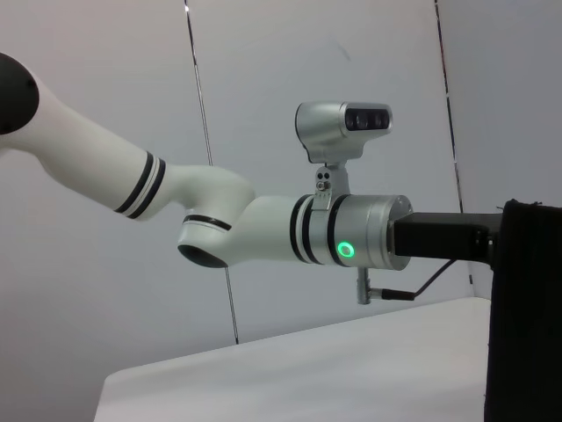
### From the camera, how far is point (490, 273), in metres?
Roughly 0.896 m

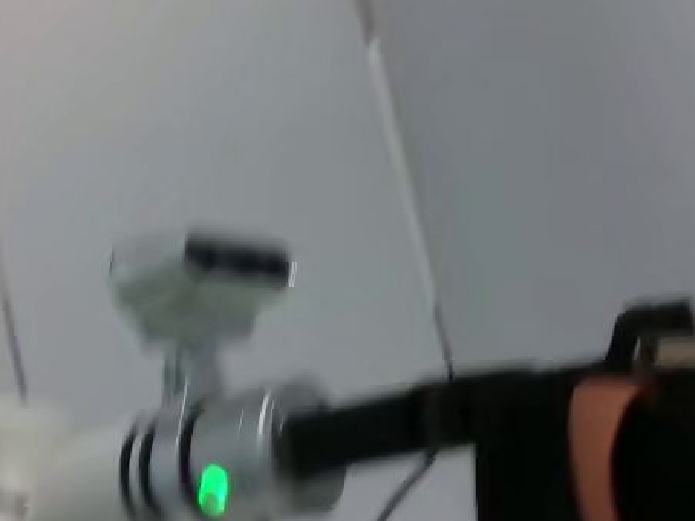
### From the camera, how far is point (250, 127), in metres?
Roughly 0.917 m

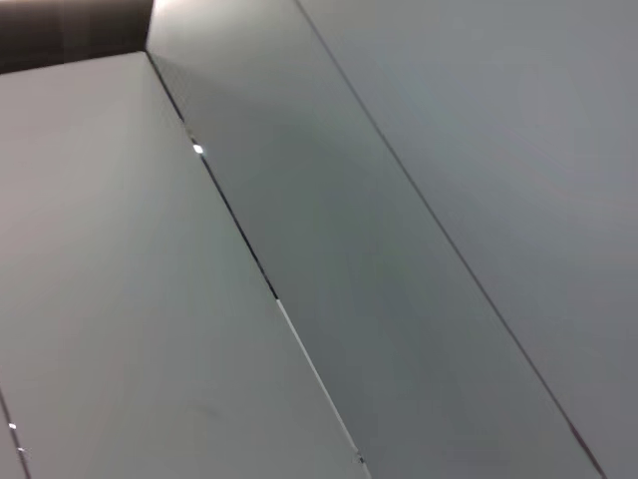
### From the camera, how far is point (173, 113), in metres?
Roughly 1.101 m

